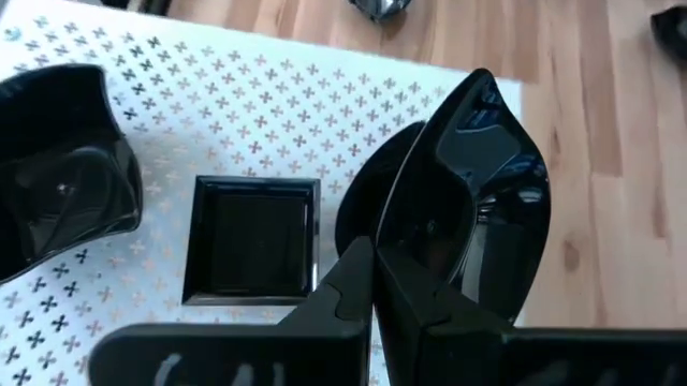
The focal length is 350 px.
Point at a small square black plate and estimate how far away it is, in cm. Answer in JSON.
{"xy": [253, 237], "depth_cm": 17.3}
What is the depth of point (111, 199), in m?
0.157
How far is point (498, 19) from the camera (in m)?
0.435
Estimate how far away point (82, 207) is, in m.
0.161
